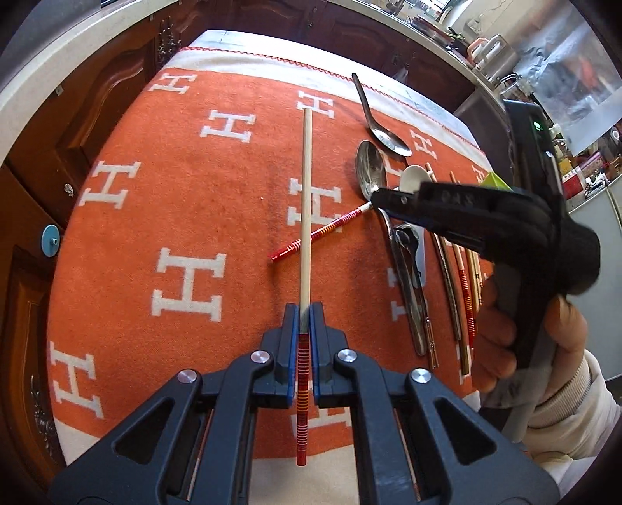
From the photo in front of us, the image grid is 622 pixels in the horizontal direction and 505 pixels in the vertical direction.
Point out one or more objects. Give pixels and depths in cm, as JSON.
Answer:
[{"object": "small spoon", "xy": [408, 241], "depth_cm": 20.2}, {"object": "pale chopstick", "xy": [305, 202], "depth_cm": 14.4}, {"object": "orange cloth", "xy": [187, 187], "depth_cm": 16.0}]

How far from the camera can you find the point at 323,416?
0.131 meters

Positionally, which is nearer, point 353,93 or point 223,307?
point 223,307

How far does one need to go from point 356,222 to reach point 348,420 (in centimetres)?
15.8

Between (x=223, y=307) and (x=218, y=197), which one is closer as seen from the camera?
(x=223, y=307)

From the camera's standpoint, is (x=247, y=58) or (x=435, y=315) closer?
(x=435, y=315)

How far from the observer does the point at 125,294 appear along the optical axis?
0.391 feet

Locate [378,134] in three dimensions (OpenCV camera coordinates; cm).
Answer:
(9.0, -13.5, 25.9)

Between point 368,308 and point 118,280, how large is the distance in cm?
17.9

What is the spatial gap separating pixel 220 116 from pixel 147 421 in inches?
9.22

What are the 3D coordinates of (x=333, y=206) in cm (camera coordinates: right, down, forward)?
(2.4, -3.3, 19.7)

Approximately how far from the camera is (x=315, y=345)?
8.7cm

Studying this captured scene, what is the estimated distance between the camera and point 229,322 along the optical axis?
137 mm

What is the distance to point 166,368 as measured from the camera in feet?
0.369

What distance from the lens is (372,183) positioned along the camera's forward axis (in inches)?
8.25

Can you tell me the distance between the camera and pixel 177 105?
18.6 cm

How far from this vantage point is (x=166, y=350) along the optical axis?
11.7 cm

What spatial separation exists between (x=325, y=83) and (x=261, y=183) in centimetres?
21.2
